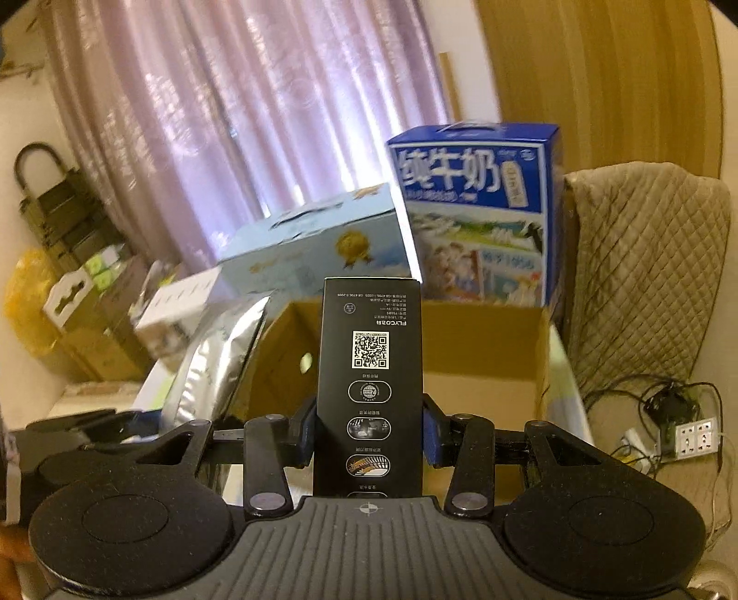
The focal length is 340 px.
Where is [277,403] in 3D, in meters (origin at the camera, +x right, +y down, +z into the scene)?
(-0.125, 0.114, 0.451)

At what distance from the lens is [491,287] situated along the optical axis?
495mm

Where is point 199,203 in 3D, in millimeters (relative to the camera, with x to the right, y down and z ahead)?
(-807, -552, 1437)

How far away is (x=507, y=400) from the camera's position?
1.340 ft

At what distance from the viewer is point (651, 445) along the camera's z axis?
524 millimetres

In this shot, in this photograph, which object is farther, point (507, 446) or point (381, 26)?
point (381, 26)

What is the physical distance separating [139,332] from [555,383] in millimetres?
709

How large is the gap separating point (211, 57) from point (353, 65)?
22.87 inches

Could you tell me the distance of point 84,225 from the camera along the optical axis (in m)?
1.382

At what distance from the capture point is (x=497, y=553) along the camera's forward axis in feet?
0.141

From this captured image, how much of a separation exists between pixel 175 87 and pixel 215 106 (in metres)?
0.241

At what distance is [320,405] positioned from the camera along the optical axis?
117 millimetres

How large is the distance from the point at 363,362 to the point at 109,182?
203.7 centimetres

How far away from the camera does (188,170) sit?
4.355 feet

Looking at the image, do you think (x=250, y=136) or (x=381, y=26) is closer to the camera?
(x=381, y=26)

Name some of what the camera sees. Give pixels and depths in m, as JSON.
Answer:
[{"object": "black carton", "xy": [369, 369], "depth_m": 0.121}]

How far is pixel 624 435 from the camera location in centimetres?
55.4

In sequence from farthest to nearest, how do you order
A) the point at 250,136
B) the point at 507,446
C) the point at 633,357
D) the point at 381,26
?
the point at 250,136, the point at 381,26, the point at 633,357, the point at 507,446
